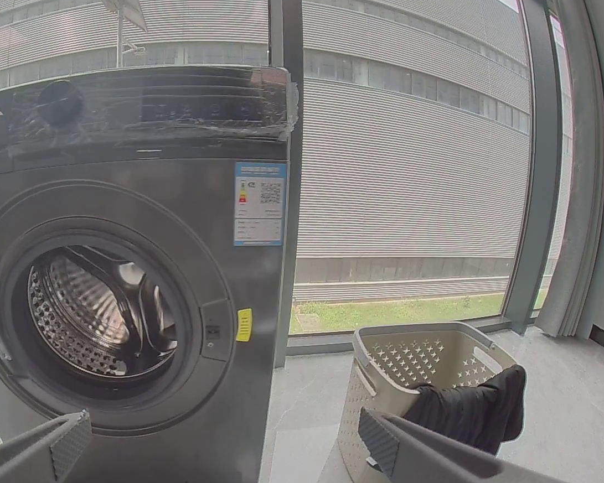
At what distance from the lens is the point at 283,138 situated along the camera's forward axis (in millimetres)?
359

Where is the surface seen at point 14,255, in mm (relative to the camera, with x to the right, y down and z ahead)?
(-397, 10, 272)

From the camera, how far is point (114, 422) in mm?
369

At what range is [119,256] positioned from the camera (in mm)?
349

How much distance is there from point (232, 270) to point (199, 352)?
0.142 meters

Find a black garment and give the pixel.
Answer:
[476,409]

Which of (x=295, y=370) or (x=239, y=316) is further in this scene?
(x=295, y=370)

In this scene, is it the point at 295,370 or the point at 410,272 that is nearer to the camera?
the point at 295,370

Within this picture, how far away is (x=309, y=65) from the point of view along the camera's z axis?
981mm

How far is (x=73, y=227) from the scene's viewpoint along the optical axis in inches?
11.77

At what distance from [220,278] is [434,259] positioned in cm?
122.4

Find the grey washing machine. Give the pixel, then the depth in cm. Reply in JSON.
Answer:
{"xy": [130, 210], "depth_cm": 31.9}

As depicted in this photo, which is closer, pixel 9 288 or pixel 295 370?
pixel 9 288

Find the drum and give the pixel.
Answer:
(90,306)

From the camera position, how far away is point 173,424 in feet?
1.328

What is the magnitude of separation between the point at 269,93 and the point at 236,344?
353 millimetres

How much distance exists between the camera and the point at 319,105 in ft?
3.373

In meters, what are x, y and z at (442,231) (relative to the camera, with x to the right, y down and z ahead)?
(0.648, -0.053, 1.329)

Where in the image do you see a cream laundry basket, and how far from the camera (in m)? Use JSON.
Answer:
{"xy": [419, 356], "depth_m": 0.772}

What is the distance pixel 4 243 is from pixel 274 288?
40.4 cm

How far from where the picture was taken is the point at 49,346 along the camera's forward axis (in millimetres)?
357
